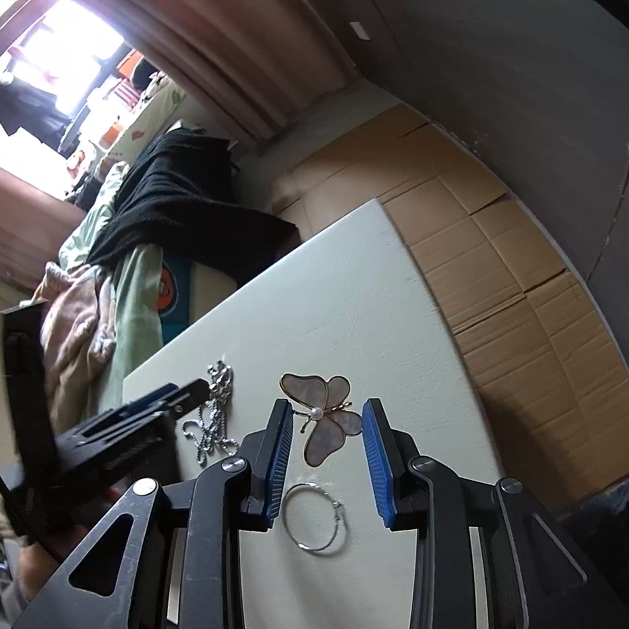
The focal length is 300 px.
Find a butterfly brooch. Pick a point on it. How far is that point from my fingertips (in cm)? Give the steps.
Where the fingertips would meet: pixel (327, 415), depth: about 12.9 cm
Butterfly brooch: pixel (328, 416), depth: about 12.6 cm
Ahead = object depth - fingertip depth = 12.6 - 12.9 = -0.3 cm
Right of the fingertips: about 0.0 cm
Down from the fingertips: about 0.0 cm
Straight-line distance = sqrt(ahead^2 + right^2 + down^2) = sqrt((-0.3)^2 + 0.0^2 + 0.0^2) = 0.3 cm
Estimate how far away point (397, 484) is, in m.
0.073
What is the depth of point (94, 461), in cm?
10.0
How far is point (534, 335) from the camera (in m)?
0.484
